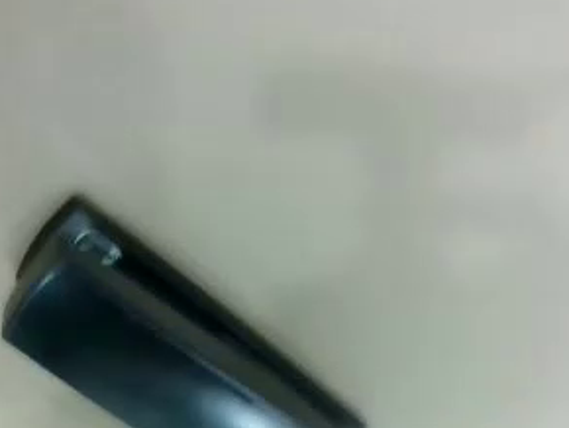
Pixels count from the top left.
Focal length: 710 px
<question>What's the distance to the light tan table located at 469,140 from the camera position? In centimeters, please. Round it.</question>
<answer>21 centimeters.</answer>
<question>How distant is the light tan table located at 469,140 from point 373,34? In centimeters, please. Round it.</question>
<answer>4 centimeters.</answer>
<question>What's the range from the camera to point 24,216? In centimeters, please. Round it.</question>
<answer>20 centimeters.</answer>
